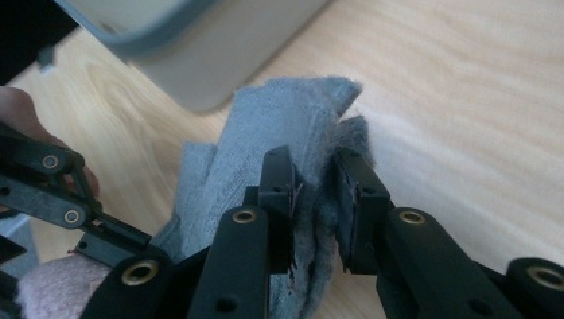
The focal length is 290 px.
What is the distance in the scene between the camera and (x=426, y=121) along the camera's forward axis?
0.603 feet

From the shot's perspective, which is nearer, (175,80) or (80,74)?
(175,80)

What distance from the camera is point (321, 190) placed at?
3.80 inches

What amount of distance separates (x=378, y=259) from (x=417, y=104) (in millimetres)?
147

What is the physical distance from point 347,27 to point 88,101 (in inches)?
10.77

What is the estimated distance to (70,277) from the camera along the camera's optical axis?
114 mm

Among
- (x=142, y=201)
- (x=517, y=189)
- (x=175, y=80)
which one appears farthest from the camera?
(x=142, y=201)

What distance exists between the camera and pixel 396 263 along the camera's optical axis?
0.065 m

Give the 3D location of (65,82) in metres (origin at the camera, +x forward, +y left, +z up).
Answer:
(0.341, 0.255, 0.090)

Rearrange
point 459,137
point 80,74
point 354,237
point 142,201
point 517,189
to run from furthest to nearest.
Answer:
1. point 80,74
2. point 142,201
3. point 459,137
4. point 517,189
5. point 354,237

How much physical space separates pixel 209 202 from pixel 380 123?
12.7cm

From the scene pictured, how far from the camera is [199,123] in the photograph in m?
0.244

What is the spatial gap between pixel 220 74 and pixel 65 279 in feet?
0.518

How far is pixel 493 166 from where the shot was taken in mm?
160

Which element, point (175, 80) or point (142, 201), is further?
point (142, 201)

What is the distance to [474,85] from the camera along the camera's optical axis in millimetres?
185

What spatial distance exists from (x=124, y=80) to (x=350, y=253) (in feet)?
1.024

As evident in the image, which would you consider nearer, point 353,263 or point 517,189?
point 353,263

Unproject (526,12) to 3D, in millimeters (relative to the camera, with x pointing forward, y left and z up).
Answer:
(199, -168, 100)

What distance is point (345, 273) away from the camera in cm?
15.8

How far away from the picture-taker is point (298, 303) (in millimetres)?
87

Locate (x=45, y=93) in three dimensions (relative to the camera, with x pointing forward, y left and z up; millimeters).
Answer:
(344, 280, 78)

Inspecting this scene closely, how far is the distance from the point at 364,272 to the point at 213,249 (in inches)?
1.73
